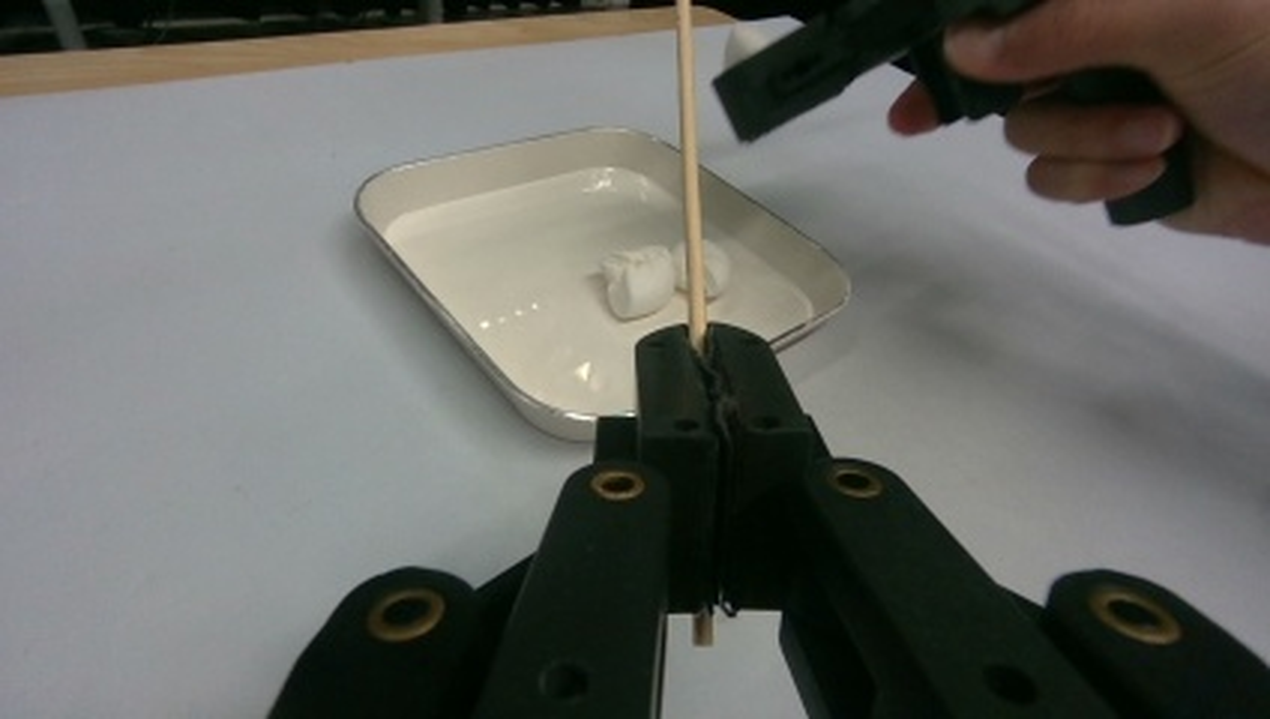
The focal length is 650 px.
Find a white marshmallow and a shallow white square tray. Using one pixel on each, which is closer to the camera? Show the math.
White marshmallow: at (636, 271), depth ~ 23.5 cm
Shallow white square tray: at (501, 220), depth ~ 27.3 cm
Comparison: 23.5 < 27.3
Closer to the camera: white marshmallow
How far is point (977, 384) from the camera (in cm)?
25.2
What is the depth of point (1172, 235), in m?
0.385
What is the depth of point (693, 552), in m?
0.079
